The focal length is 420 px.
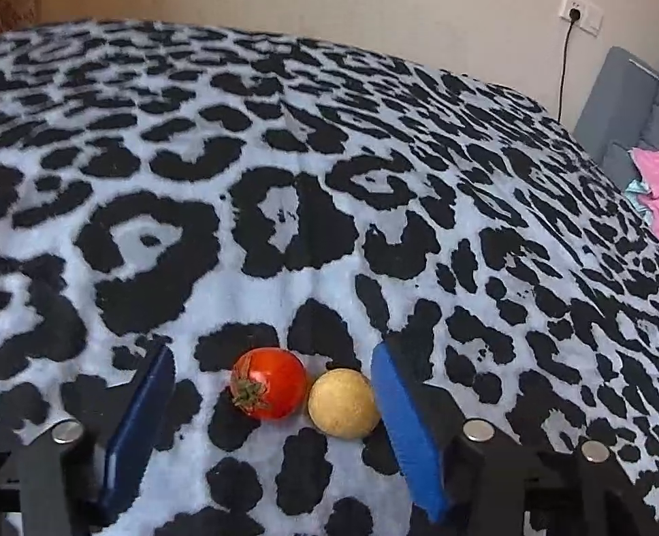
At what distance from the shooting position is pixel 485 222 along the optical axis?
0.27m

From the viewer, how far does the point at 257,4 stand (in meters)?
0.89

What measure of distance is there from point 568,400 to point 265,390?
0.16 meters

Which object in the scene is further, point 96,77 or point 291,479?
point 96,77

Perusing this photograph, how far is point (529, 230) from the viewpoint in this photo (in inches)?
11.12

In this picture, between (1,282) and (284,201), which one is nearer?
(1,282)

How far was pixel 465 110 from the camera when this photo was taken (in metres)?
0.41

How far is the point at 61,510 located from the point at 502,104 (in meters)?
0.53

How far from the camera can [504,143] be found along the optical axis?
0.38 meters

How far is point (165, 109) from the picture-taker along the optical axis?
0.835ft

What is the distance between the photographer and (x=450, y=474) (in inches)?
2.86

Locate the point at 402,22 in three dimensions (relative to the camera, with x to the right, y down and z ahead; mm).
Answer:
(213, -639, 961)

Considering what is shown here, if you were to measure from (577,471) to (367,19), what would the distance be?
111.7 cm

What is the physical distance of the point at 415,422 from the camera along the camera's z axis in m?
0.09

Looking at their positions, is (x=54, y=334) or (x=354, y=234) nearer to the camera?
(x=54, y=334)

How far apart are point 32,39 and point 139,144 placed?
236mm

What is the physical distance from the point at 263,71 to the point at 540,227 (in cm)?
26.2

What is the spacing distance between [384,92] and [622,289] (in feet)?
0.91

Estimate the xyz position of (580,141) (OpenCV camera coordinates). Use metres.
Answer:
(0.872, -0.406, 1.200)

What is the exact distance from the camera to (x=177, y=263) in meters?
0.18

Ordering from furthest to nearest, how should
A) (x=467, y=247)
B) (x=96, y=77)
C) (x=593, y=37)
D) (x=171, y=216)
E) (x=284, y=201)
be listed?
(x=593, y=37), (x=96, y=77), (x=467, y=247), (x=284, y=201), (x=171, y=216)

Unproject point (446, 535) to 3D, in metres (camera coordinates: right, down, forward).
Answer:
(0.049, 0.103, 0.134)

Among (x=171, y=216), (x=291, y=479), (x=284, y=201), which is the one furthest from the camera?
(x=284, y=201)
